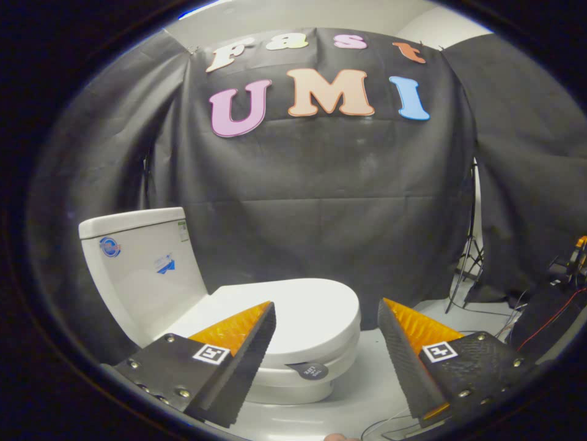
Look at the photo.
- How far off is the spot at pixel [425, 144] from the spot at pixel [280, 240] (m)? Number only.
= 0.734
- Need depth of the spot at pixel [417, 353] from the camera. Give it in m. Number only.
= 0.063
- Where along the depth axis is the spot at pixel [425, 144], counting from the camera (m)? Number only.
= 0.626
- Please estimate how far the spot at pixel [398, 139] lies from the spot at pixel [467, 216]. Give it in m. Number only.
= 0.522
